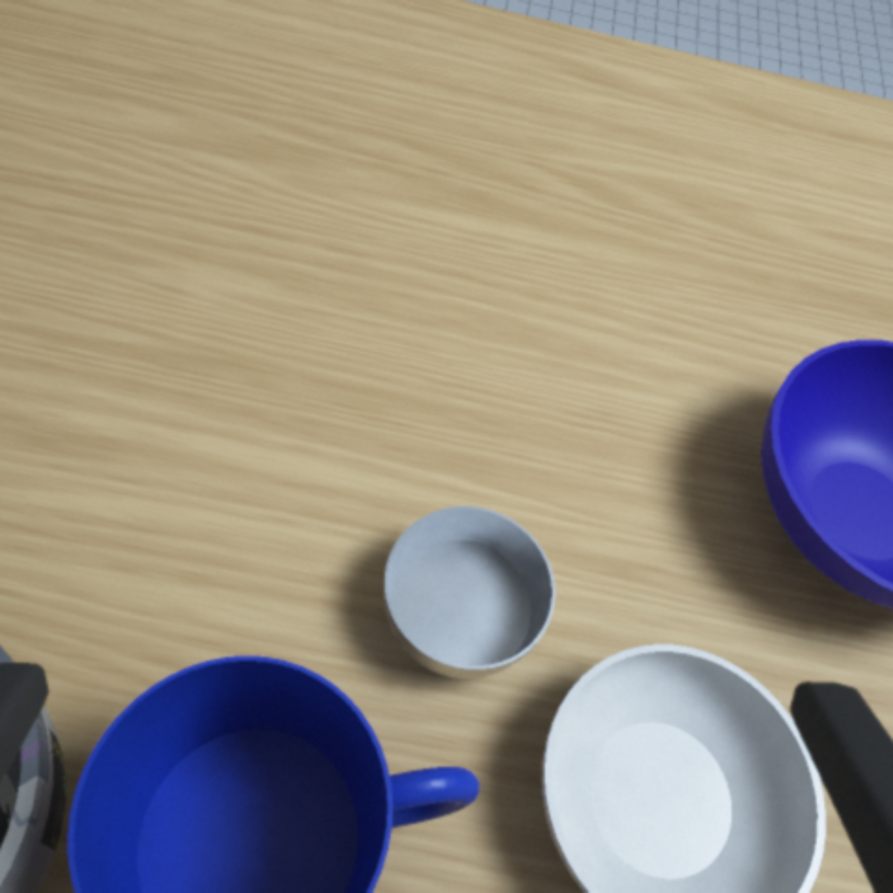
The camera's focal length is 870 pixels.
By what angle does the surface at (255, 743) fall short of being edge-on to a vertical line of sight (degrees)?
~90°
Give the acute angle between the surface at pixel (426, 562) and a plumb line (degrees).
~90°
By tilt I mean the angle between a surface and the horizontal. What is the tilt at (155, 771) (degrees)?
~82°
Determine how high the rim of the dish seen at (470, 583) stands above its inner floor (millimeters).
~23 millimeters
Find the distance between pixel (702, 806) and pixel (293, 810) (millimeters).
~148 millimeters
